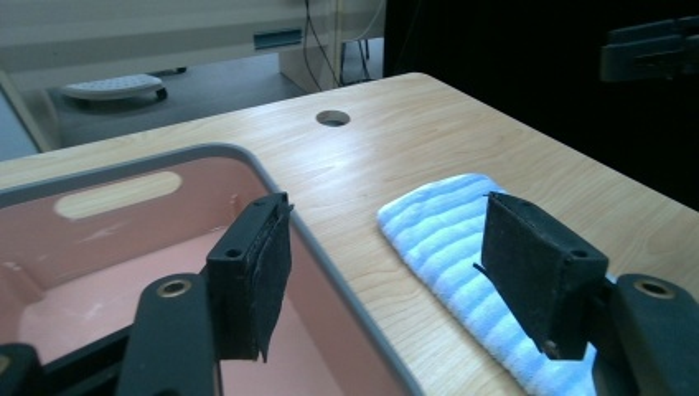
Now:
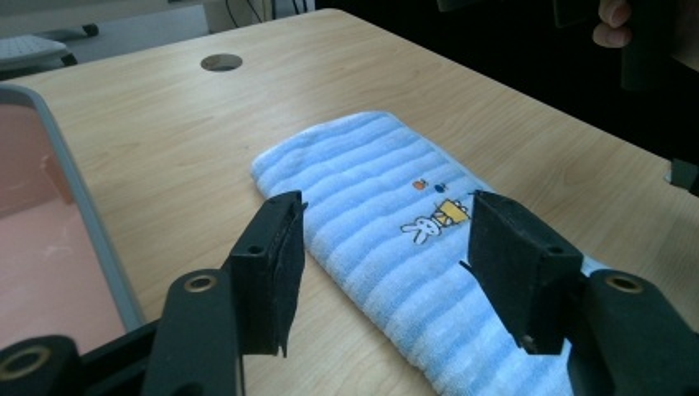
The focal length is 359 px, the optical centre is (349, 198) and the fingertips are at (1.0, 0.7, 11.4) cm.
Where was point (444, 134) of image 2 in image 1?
[532, 197]
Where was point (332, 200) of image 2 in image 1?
[449, 249]
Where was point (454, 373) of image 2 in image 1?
out of view
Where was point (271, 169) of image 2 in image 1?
[396, 218]
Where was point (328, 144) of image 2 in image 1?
[439, 200]
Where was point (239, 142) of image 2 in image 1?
[359, 191]
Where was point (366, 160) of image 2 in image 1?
[472, 216]
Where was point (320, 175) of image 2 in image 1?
[436, 227]
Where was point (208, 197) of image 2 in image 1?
[341, 236]
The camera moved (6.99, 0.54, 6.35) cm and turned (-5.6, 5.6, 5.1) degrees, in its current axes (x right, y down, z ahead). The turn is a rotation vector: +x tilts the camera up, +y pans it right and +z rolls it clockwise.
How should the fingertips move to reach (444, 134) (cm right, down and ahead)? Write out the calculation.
Match in image 1: (532, 197)
Lens distortion: small
Without the rotation = (532, 197) rotated by (5.6, -5.6, -5.1) degrees = (489, 148)
Parallax in x = 489 - 444 = 45 px
Pixels from centre = 489 - 349 = 140 px
Depth = (focal length · move right - pixels from centre · move ahead) / parallax = (359 · 6.99 - 140 · 6.35) / 45 = (2509.41 - 889) / 45 = 1620.41 / 45 = 36.0 cm
Right of the camera = (x - centre x) · depth / focal length = (444 - 349) · 36.0 / 359 = 9.5 cm
Down from the camera = (y - centre y) · depth / focal length = (134 - 198) · 36.0 / 359 = -6.4 cm
From the fingertips = (right, down, depth) - fingertips = (9.5, -6.4, 36.0) - (1.0, 0.7, 11.4) = (8.5, -7.1, 24.6) cm
Between the fingers? no
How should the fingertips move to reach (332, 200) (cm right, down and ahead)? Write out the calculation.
Match in image 1: (449, 249)
Lens distortion: small
Without the rotation = (449, 249) rotated by (5.6, -5.6, -5.1) degrees = (414, 206)
Parallax in x = 414 - 332 = 82 px
Pixels from centre = 414 - 349 = 65 px
Depth = (focal length · move right - pixels from centre · move ahead) / parallax = (359 · 6.99 - 65 · 6.35) / 82 = (2509.41 - 412.75) / 82 = 2096.66 / 82 = 25.6 cm
Right of the camera = (x - centre x) · depth / focal length = (332 - 349) · 25.6 / 359 = -1.2 cm
Down from the camera = (y - centre y) · depth / focal length = (200 - 198) · 25.6 / 359 = 0.1 cm
From the fingertips = (right, down, depth) - fingertips = (-1.2, 0.1, 25.6) - (1.0, 0.7, 11.4) = (-2.2, -0.6, 14.2) cm
Between the fingers? no
